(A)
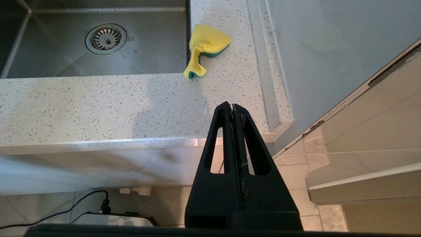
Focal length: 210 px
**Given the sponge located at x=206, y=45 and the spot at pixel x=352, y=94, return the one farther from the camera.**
the sponge located at x=206, y=45

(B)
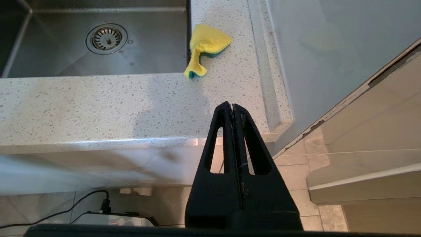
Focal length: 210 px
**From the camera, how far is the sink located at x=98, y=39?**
approx. 610 millimetres

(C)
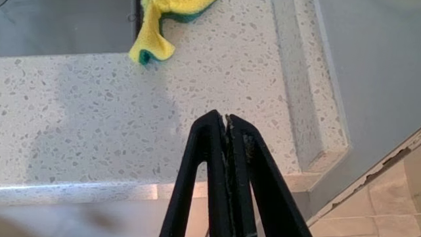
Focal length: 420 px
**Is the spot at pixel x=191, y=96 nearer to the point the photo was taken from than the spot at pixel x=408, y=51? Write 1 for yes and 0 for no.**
0

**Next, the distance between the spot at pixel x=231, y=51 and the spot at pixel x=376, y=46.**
approx. 113 millimetres

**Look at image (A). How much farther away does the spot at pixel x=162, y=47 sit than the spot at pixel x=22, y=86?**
approx. 290 millimetres

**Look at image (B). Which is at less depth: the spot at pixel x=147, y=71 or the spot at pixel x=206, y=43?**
the spot at pixel x=206, y=43

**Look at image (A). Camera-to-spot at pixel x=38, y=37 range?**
approx. 599 millimetres

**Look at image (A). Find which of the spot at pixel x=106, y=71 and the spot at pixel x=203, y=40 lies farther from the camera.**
the spot at pixel x=106, y=71

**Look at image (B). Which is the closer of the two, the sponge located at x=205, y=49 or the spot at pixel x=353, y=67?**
the spot at pixel x=353, y=67

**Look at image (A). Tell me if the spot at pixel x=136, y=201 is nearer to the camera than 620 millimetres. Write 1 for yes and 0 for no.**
0

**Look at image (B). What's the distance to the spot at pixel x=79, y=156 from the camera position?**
approx. 336 millimetres

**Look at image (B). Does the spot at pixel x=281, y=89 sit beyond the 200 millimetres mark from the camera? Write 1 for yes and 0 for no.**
1

